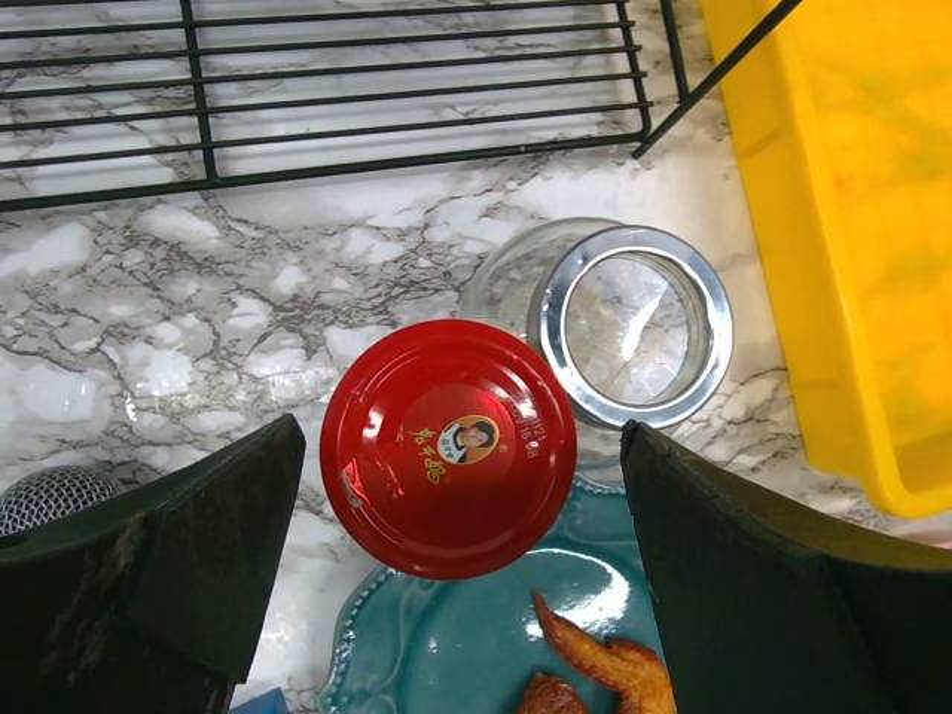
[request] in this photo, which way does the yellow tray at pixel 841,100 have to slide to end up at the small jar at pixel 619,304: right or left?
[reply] Left.
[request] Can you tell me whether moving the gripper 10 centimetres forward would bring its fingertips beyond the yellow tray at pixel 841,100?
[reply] No.
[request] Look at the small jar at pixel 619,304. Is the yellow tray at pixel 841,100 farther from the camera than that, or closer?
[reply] Farther.
